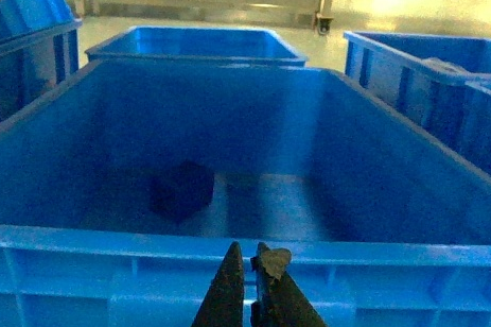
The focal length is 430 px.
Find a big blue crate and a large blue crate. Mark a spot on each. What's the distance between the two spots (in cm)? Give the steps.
Big blue crate: at (397, 67), depth: about 71.7 cm
Large blue crate: at (191, 41), depth: about 98.5 cm
Offset across the image: about 37.8 cm
Depth offset = 98.5 - 71.7 = 26.8 cm
Total distance = sqrt(offset across the image^2 + depth offset^2) = sqrt(37.8^2 + 26.8^2) = 46.3 cm
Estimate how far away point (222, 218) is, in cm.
51.4
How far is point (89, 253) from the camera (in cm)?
17.1
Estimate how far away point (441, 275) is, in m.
0.185
